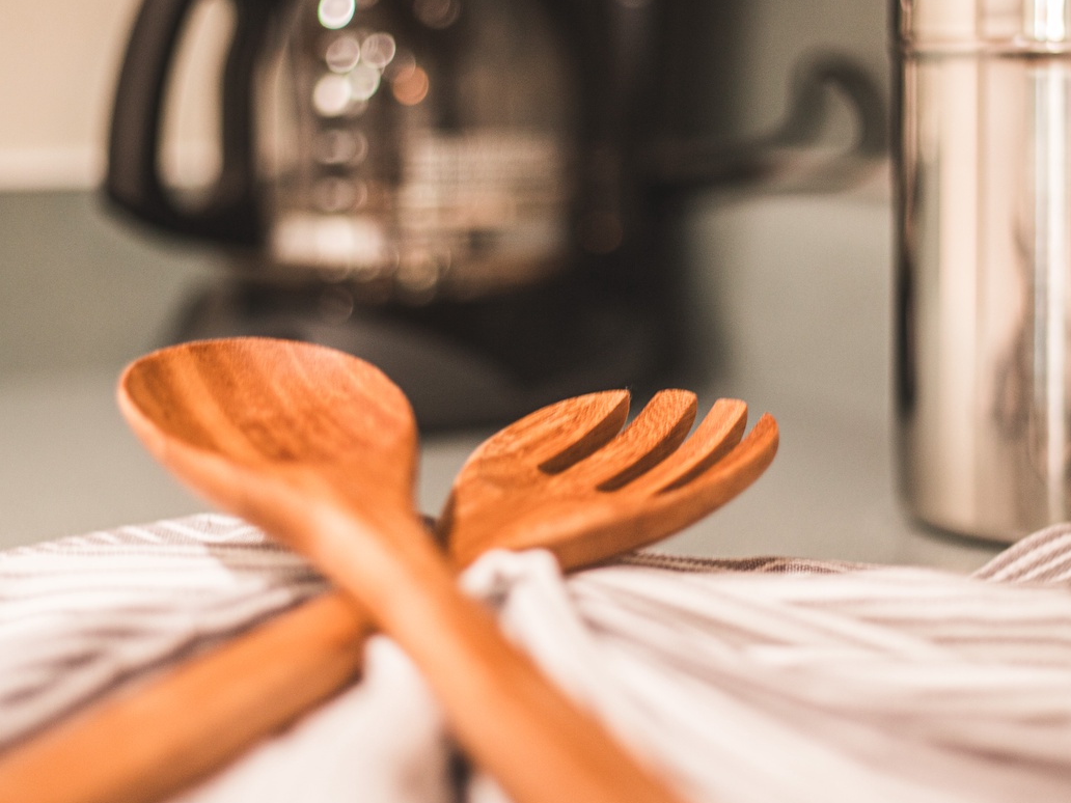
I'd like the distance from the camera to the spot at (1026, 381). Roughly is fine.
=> 674 mm
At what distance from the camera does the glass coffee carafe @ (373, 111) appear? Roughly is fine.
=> 844 mm
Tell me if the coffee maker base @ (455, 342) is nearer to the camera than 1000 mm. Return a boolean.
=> true
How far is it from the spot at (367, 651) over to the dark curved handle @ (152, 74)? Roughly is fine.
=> 376 mm
